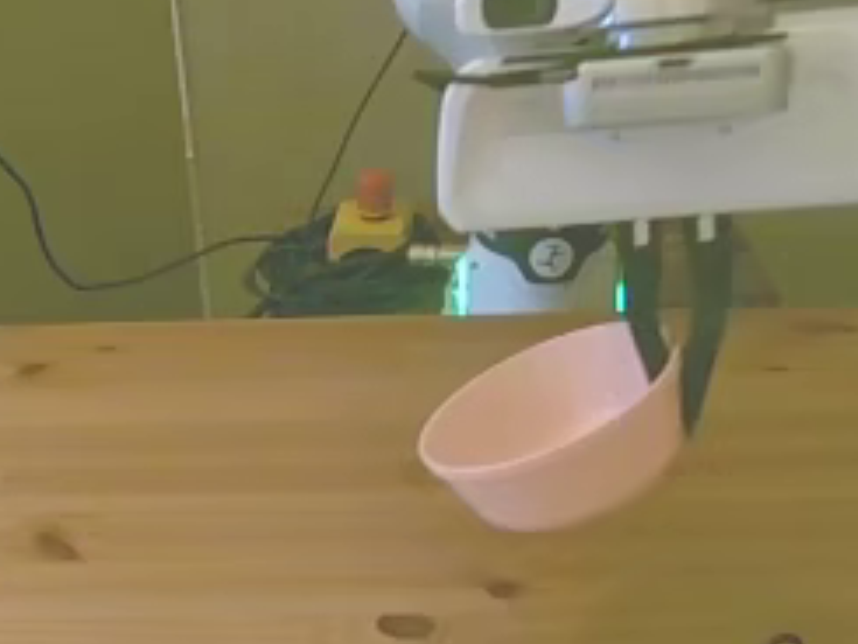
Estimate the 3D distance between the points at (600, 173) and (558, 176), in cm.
1.8
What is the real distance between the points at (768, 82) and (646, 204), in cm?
6.9
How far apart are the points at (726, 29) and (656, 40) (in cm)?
3.3
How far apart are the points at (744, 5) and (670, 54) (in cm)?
3.4
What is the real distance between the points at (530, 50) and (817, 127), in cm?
12.2
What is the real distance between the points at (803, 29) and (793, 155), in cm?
5.0
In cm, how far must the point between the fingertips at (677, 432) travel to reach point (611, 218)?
10.4
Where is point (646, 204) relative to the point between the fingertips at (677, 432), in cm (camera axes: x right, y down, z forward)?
-2.3, -9.7, -3.8
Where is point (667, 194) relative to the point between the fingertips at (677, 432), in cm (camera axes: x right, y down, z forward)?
-1.4, -10.1, -4.1
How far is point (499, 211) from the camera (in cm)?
60.0
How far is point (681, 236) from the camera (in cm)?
59.6
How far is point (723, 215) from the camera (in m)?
0.591
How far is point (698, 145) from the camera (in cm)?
57.9
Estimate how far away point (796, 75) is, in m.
0.568
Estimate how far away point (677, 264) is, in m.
0.599
